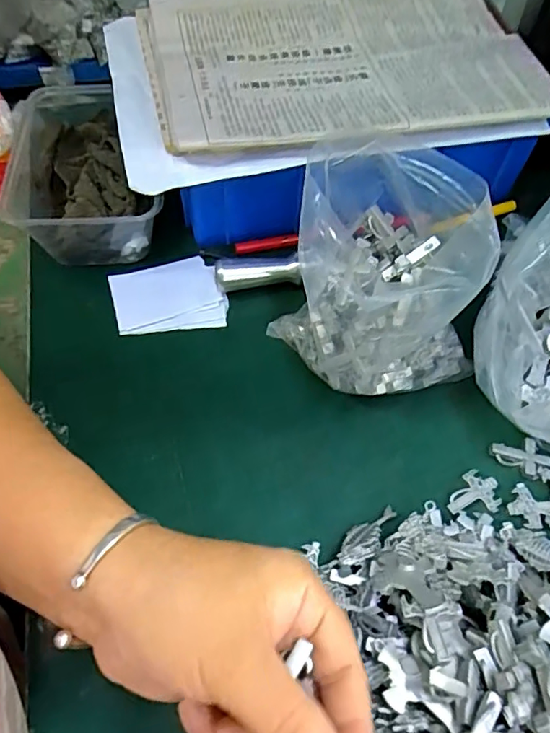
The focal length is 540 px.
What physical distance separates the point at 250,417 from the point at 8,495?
0.525 feet

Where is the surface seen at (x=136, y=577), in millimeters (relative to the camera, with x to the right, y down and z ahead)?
(-50, 76, 195)

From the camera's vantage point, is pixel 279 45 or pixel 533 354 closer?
pixel 533 354

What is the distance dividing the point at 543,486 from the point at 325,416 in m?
0.136

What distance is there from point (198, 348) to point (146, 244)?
0.096 m

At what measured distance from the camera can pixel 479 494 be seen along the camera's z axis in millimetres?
321

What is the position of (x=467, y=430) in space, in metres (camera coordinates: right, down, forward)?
(0.123, 0.041, 0.350)

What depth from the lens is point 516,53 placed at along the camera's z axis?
390 millimetres

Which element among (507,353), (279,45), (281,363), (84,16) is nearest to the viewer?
(507,353)

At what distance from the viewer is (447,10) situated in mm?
427

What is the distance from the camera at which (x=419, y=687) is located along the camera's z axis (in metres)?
0.241

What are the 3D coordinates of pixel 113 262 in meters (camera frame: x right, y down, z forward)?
(-0.125, -0.080, 0.419)

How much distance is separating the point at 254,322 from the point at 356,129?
0.145 m

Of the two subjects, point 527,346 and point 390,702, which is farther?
point 527,346

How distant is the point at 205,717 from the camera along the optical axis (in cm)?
19.9

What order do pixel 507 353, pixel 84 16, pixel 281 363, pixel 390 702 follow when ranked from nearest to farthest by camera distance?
pixel 390 702
pixel 507 353
pixel 281 363
pixel 84 16

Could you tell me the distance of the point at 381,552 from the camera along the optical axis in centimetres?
28.8

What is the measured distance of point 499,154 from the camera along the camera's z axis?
400 millimetres

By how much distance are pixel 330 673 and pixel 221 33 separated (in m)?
0.424

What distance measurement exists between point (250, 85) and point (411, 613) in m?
0.345

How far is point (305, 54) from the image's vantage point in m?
0.407

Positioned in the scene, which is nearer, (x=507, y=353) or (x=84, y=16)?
(x=507, y=353)

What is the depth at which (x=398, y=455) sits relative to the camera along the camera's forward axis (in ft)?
1.125
